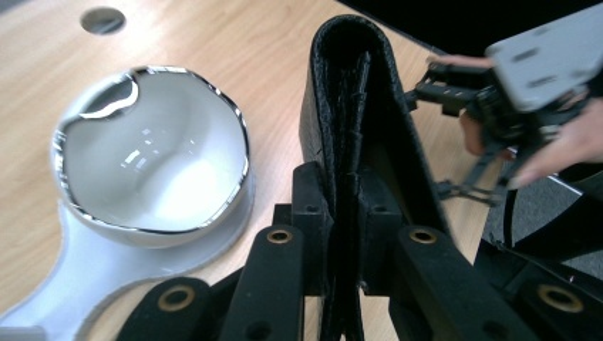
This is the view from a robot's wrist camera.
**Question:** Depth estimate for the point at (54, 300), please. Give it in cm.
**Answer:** That's 23.2 cm.

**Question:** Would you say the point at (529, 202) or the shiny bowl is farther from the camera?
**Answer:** The point at (529, 202), by depth.

